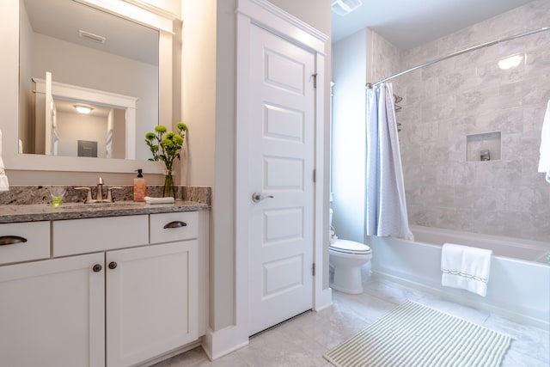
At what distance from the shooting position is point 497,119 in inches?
101

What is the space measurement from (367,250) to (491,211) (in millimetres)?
1563

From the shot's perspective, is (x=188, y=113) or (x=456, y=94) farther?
(x=456, y=94)

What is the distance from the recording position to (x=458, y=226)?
2.83m

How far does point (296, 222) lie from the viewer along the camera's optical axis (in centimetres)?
177

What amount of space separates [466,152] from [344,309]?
2.30m

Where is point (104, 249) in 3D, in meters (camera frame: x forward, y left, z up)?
(1.12, 0.78, -0.30)

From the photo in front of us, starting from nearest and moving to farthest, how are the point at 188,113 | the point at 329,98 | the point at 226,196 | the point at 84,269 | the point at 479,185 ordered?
the point at 84,269
the point at 226,196
the point at 188,113
the point at 329,98
the point at 479,185

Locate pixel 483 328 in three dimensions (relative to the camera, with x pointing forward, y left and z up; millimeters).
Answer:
(1657, -1415, -986)

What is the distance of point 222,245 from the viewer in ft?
4.59

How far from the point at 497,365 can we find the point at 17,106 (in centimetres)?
296

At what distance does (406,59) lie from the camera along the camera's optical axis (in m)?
3.23

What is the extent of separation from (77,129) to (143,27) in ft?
2.77

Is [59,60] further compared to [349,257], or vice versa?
[349,257]

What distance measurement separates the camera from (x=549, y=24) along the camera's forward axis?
2.24 meters

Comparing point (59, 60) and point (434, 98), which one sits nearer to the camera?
point (59, 60)

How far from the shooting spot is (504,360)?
53.5 inches

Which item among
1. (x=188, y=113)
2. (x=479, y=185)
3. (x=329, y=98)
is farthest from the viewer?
(x=479, y=185)

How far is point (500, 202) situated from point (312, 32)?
257 cm

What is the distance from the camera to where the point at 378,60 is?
2865 millimetres

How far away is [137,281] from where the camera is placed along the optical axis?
1209 mm

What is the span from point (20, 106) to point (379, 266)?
3.11m

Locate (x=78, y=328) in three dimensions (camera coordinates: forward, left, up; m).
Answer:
(1.07, 0.86, -0.64)
